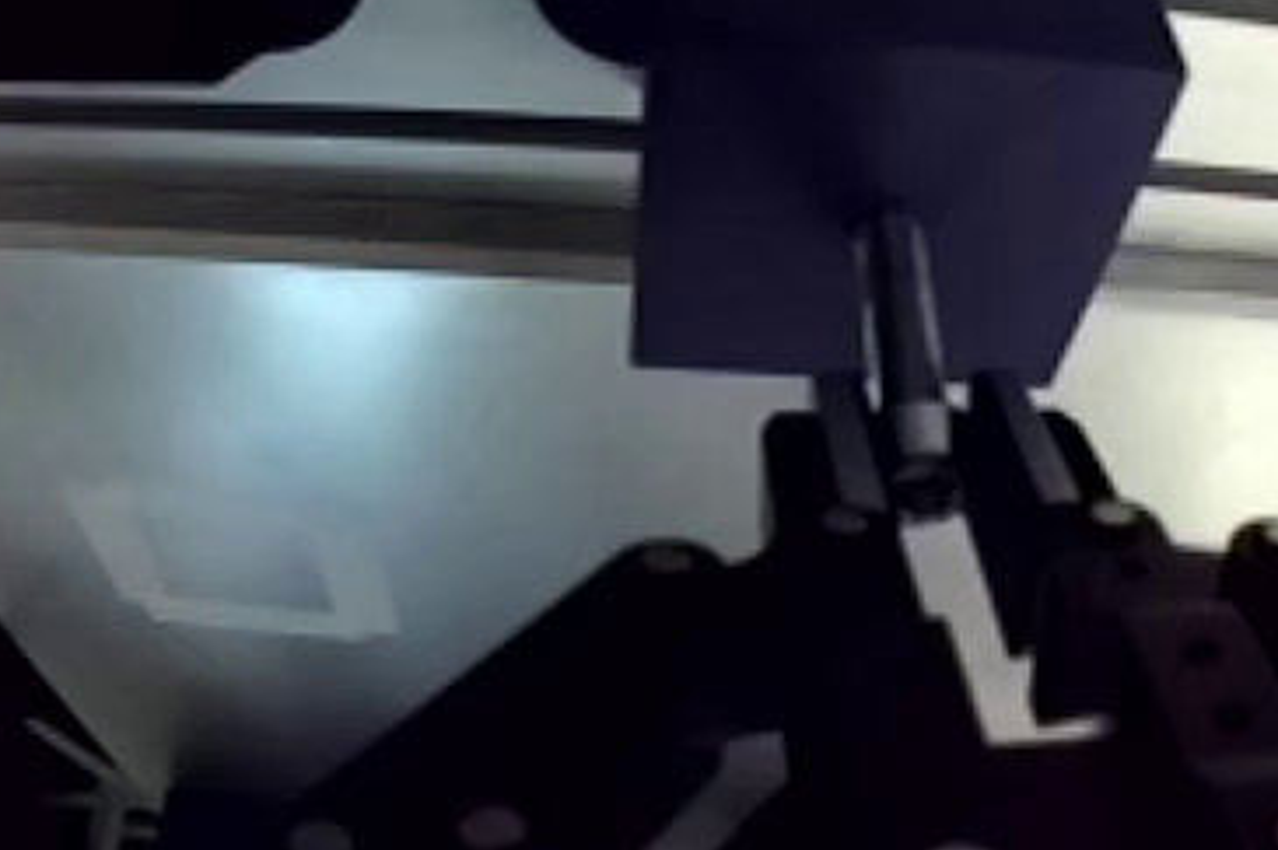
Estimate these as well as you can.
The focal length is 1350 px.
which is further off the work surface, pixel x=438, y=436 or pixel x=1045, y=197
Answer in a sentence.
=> Of pixel x=438, y=436 and pixel x=1045, y=197, pixel x=1045, y=197 is higher.
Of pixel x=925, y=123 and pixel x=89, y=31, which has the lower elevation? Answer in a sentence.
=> The one that's lower is pixel x=89, y=31.
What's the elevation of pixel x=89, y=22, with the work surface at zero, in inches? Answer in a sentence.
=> Measured up from the work surface, pixel x=89, y=22 is at 0.8 in.
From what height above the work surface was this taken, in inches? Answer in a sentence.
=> The camera is 8.3 in above the work surface.
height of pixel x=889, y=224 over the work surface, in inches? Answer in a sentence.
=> Measured up from the work surface, pixel x=889, y=224 is at 2.8 in.
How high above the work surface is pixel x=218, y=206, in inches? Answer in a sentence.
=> Relative to the work surface, the height of pixel x=218, y=206 is 0.0 in.
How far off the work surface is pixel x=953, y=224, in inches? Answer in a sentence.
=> Pixel x=953, y=224 is 2.7 in above the work surface.
